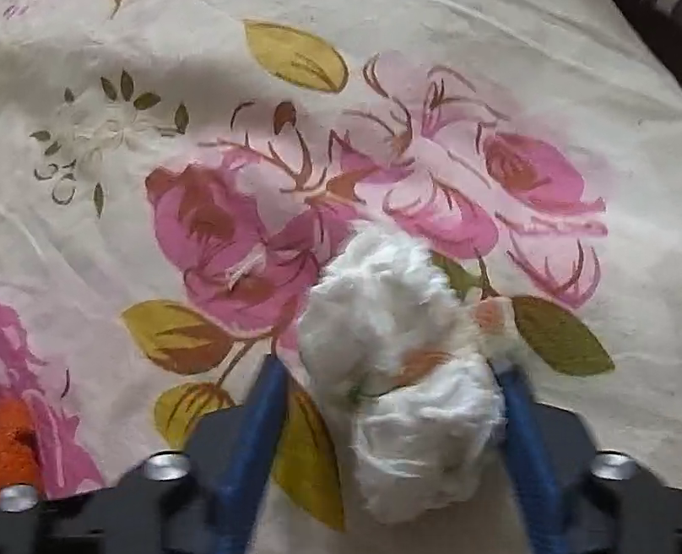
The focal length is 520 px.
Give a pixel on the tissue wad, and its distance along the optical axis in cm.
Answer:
(402,366), 10.4 cm

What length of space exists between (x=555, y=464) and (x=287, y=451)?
0.238ft

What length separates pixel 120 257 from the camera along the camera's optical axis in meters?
0.164

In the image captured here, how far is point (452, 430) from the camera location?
96 millimetres

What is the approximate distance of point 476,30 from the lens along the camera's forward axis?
0.555ft

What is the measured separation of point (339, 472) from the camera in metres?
0.125

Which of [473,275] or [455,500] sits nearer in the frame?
[455,500]

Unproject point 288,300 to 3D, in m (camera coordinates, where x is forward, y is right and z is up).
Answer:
(0.143, -0.015, -0.006)

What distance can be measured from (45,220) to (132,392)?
3.33 inches

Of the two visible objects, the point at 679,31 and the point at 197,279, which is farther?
the point at 679,31

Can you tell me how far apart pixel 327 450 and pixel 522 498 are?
0.181 ft

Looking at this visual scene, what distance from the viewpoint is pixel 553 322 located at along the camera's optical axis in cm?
12.2

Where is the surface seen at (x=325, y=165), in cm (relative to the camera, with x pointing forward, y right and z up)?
(15.5, -0.5, 3.4)

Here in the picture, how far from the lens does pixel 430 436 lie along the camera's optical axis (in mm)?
97

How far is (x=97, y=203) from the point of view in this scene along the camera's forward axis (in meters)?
0.175

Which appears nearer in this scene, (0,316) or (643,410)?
(643,410)

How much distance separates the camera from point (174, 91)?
0.181m

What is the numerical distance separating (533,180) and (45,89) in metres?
0.216
